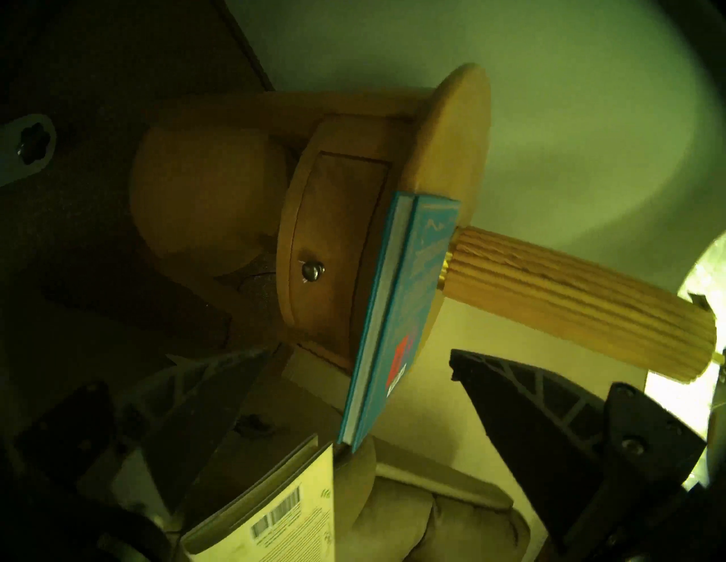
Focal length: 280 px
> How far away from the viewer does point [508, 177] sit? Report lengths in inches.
26.1 in.
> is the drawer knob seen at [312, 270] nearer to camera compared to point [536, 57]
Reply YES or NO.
YES.
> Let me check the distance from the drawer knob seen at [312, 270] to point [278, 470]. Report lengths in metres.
0.160 m.
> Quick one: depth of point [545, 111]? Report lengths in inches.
18.4 in.
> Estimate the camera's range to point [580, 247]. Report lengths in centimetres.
75.3 cm.
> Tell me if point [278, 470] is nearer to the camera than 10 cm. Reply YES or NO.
NO.
